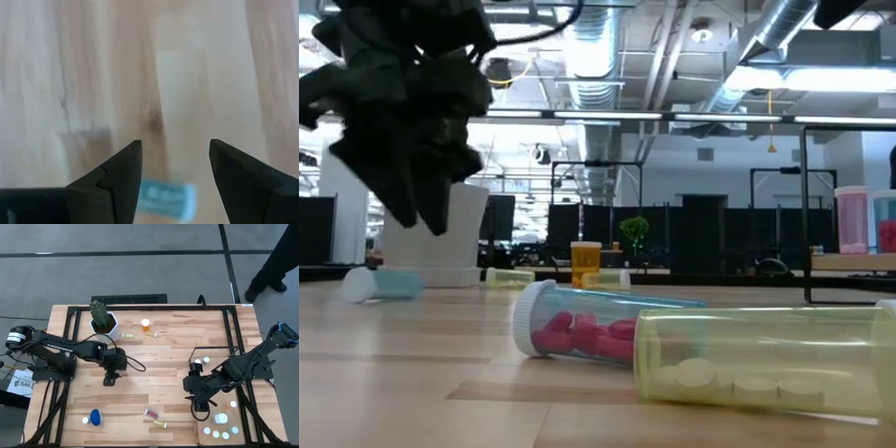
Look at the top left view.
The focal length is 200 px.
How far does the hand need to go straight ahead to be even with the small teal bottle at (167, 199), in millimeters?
33
